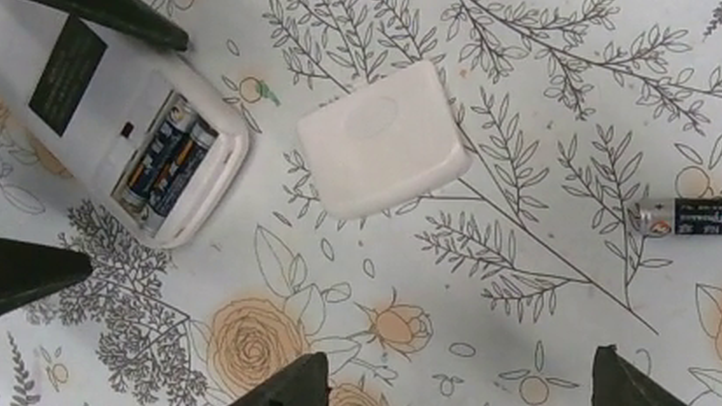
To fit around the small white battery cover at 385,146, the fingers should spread 4.7 cm.
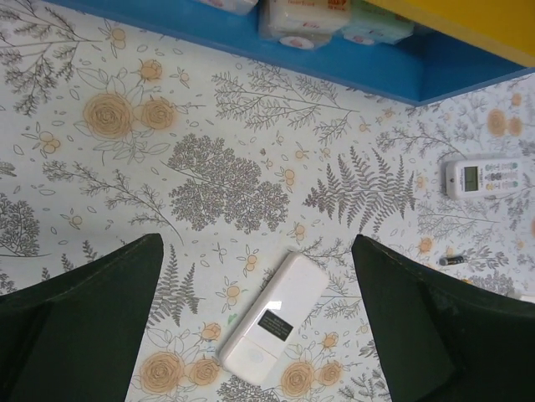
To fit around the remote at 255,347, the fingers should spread 5.1 cm.
